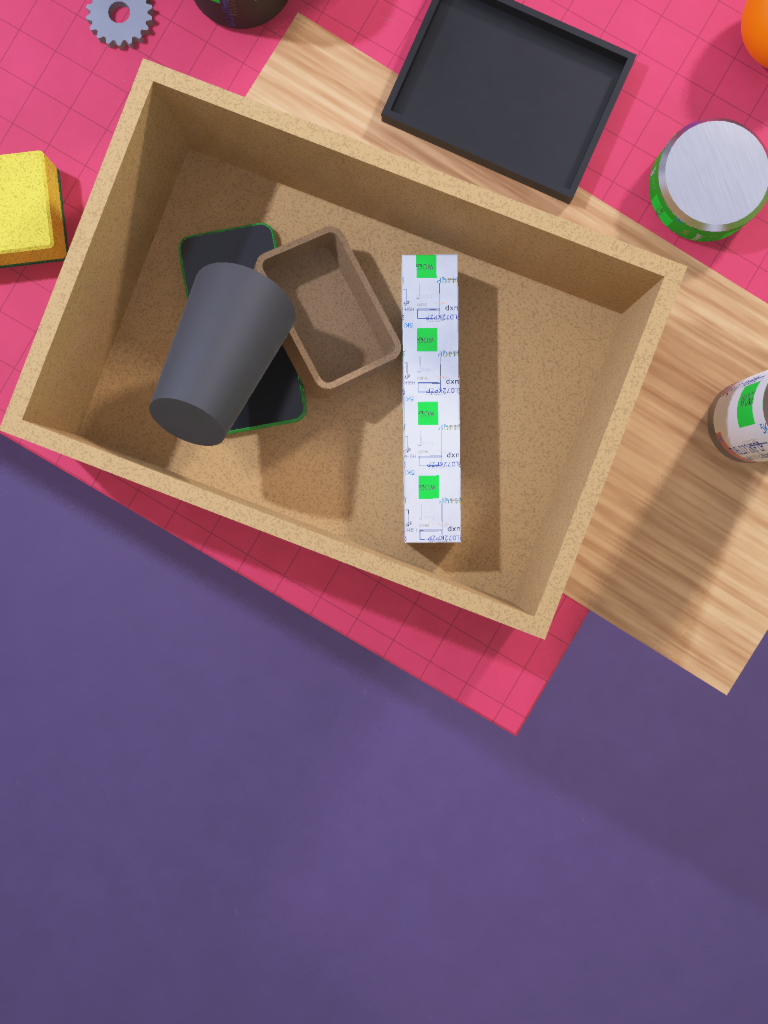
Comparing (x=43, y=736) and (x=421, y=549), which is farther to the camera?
(x=43, y=736)

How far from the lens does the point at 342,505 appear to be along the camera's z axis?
29.97 inches

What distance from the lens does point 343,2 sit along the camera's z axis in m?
0.77

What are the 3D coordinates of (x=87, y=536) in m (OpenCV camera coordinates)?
(-0.452, 0.037, 1.512)

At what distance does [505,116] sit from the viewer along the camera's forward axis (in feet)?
2.51

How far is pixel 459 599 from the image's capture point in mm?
644

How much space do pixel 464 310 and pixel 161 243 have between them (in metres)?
0.24

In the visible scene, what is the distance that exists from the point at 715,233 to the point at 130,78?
0.46 m

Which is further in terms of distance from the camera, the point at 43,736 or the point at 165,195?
the point at 43,736

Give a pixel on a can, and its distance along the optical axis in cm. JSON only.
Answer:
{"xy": [709, 179], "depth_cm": 73.2}

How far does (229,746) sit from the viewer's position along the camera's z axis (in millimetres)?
1509

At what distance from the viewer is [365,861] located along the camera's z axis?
1507mm

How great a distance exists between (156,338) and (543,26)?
1.251 ft

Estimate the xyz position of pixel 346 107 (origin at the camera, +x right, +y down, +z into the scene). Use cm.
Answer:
(-2.9, -31.3, 76.7)

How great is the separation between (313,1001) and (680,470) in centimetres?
112.3

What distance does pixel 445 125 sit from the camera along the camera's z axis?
2.506 ft

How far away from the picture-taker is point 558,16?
30.24 inches
